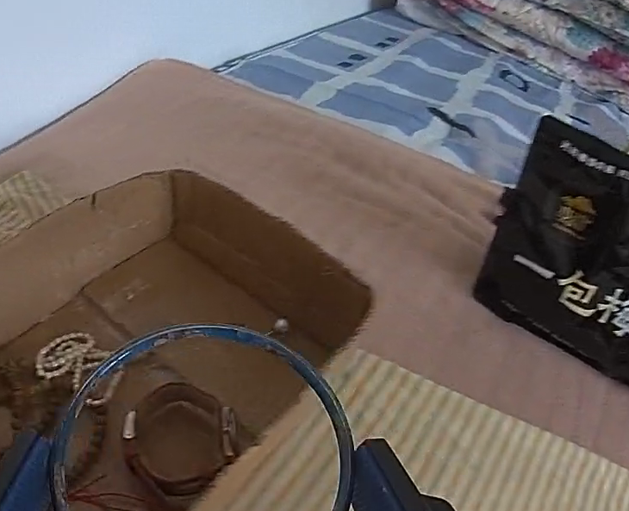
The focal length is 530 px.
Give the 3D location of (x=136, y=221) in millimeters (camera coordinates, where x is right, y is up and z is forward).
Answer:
(-115, 24, 333)

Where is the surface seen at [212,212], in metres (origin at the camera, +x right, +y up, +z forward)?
(-0.064, 0.028, 0.334)

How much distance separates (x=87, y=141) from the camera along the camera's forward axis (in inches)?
18.06

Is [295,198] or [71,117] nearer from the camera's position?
[295,198]

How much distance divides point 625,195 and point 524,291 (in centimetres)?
10.1

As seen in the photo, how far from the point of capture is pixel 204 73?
581 mm

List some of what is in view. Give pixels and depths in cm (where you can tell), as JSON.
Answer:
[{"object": "striped cloth", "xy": [451, 478], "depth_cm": 26.9}, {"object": "thin blue metal bangle", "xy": [203, 469]}, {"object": "pearl bracelet", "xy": [68, 352]}, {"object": "shallow cardboard box", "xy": [105, 212], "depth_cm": 30.9}]

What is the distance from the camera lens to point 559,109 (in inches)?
30.86

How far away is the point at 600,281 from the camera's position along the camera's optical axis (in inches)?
13.02

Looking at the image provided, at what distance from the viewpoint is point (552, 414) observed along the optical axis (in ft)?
1.04

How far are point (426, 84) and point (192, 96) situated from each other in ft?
1.19

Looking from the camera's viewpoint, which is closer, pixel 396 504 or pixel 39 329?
pixel 396 504

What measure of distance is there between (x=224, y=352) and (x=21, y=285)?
0.414ft

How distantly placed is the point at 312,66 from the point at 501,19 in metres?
0.47

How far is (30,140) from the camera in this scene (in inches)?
17.69

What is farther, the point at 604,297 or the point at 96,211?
the point at 604,297

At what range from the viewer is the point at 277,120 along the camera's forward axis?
53.6 cm

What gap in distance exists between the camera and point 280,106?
22.02 inches
